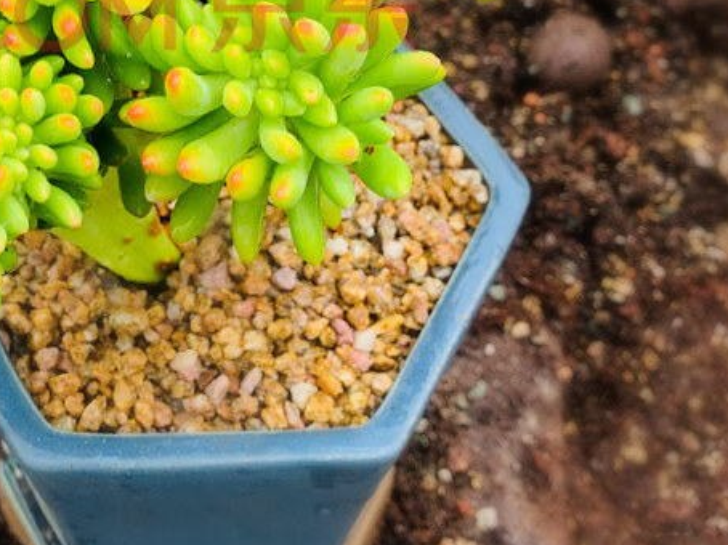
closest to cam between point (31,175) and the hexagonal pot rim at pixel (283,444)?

point (31,175)

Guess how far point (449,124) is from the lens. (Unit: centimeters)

approximately 39 cm

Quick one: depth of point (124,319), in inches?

approximately 15 in

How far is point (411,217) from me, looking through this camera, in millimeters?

approximately 385 mm

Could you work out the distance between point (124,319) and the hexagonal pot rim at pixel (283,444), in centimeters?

approximately 5 cm

